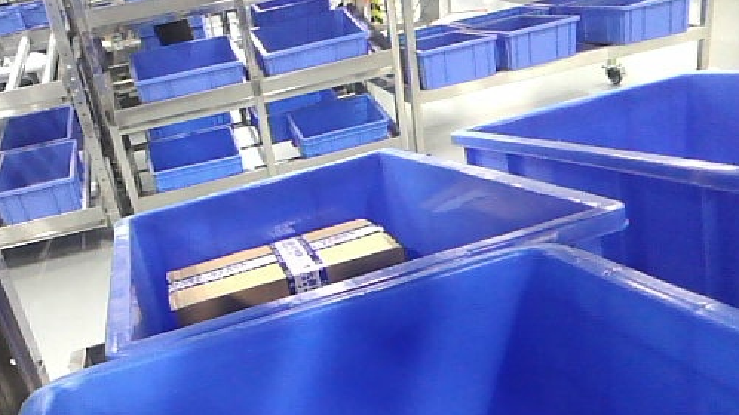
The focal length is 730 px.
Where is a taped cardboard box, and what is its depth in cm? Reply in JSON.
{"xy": [258, 274], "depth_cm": 77.3}
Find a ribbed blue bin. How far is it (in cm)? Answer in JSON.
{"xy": [442, 208], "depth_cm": 73.0}
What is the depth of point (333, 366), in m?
0.437
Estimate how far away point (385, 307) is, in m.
0.432
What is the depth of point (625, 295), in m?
0.361
